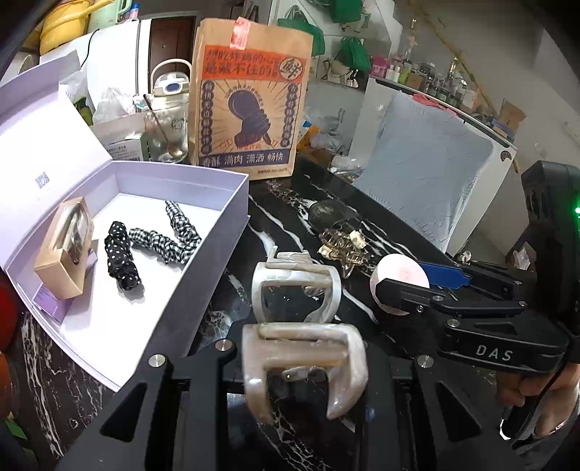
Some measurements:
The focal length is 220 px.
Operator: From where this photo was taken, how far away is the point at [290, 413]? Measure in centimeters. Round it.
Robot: That's 12 centimeters.
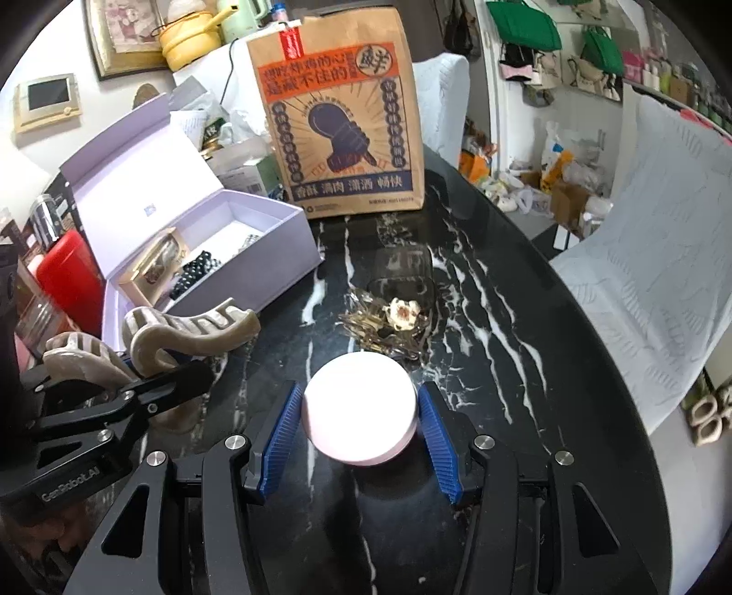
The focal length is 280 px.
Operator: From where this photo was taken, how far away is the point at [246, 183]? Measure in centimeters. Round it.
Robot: That's 39 centimeters.
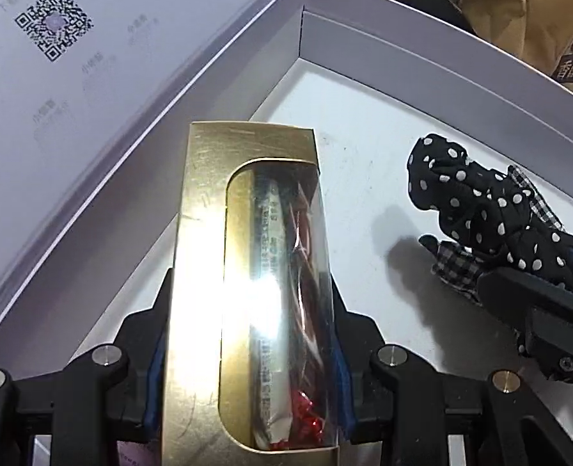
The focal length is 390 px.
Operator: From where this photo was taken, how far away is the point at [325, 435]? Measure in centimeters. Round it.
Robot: That's 7 centimeters.
